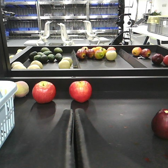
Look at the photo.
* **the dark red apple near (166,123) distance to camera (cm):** 51.0
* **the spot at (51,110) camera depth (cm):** 67.5
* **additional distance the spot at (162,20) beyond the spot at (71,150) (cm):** 213.2
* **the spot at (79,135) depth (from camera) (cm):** 8.3
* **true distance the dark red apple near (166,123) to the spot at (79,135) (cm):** 49.3
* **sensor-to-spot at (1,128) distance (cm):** 47.2
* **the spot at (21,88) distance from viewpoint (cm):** 74.7
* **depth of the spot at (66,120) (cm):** 9.6
